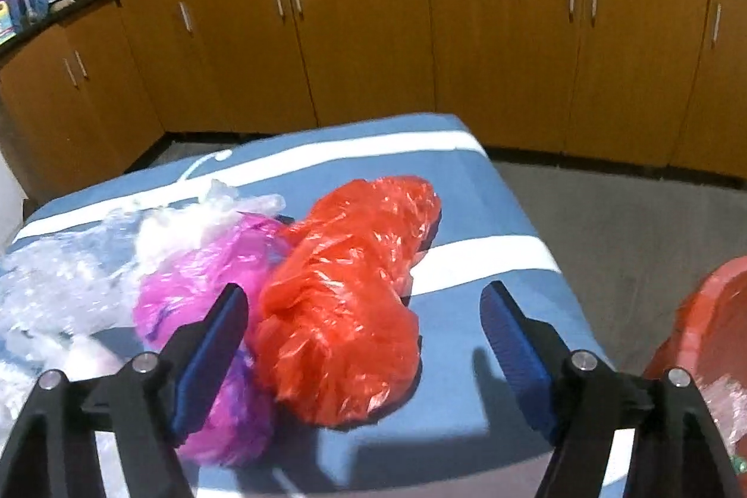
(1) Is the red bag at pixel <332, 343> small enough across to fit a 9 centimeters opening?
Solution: Yes
